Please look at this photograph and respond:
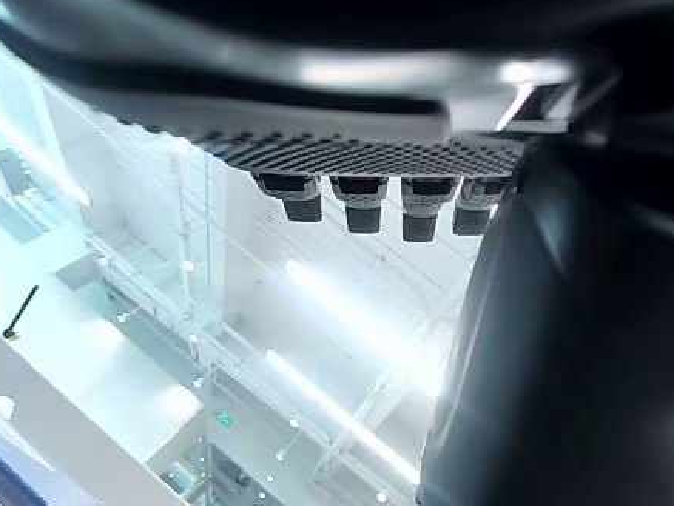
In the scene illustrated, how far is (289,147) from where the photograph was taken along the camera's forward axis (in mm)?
70

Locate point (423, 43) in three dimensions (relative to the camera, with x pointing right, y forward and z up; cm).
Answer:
(0.8, 4.5, 2.0)

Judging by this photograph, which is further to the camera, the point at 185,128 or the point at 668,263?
the point at 185,128

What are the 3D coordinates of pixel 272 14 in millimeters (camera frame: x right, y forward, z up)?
(-6, 45, 22)

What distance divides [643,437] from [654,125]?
31 millimetres

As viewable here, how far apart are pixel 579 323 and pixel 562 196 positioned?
0.012 meters

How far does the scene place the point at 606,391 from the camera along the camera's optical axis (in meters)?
0.040

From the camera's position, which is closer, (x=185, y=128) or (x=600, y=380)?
(x=600, y=380)

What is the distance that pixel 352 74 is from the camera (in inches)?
1.92

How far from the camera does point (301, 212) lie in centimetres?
17.1

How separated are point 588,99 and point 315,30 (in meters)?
0.029

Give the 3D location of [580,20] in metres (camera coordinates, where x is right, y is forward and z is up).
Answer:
(0.022, 0.041, 0.021)

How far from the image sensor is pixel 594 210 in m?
0.039

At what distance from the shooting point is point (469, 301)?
0.184ft

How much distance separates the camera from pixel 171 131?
63 millimetres

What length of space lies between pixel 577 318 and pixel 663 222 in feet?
0.036

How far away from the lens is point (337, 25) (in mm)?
45

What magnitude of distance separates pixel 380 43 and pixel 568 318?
3.2cm

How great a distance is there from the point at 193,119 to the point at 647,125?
5.0 cm

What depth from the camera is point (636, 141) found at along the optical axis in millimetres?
45
